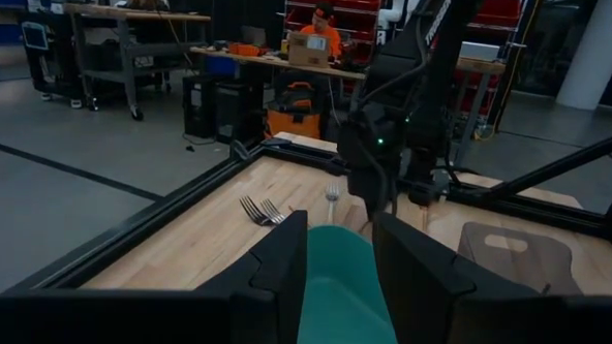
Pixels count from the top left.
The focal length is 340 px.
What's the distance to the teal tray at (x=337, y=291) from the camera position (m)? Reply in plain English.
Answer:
Somewhere near 0.43 metres.
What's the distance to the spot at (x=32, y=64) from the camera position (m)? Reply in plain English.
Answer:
Somewhere near 3.58 metres.
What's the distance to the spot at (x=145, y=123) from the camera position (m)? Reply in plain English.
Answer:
Somewhere near 3.44 metres.
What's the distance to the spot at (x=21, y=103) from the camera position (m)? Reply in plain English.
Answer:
Somewhere near 3.60 metres.
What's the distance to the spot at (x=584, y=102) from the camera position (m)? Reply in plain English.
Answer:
Somewhere near 4.51 metres.
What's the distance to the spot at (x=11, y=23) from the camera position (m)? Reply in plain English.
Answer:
Somewhere near 4.67 metres.
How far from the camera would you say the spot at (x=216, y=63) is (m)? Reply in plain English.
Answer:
Around 3.40 metres.
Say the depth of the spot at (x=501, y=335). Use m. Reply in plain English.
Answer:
0.05 metres or so.
